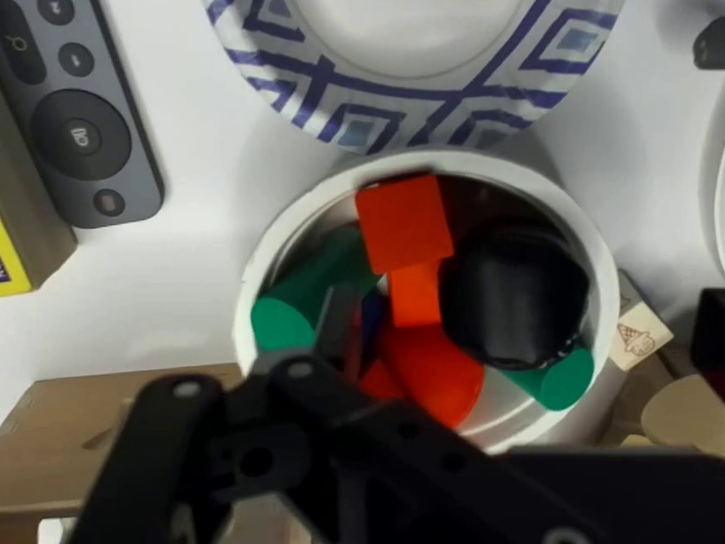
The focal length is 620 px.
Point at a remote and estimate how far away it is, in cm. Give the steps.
Pixel: (59, 75)
Edges: (3, 90), (112, 42)
Size in the image = sqrt((112 - 3)^2 + (90 - 42)^2) = 119 px
Real size ≈ 4.8 cm
Depth = focal length * real size / size in the image = 620 * 4.8 / 119 = 25.0 cm
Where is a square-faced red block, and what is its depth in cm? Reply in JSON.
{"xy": [404, 223], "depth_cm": 21.6}
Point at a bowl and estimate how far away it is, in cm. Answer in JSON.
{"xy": [267, 249], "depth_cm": 23.0}
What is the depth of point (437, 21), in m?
0.250
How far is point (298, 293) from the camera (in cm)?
23.3
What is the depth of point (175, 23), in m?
0.244
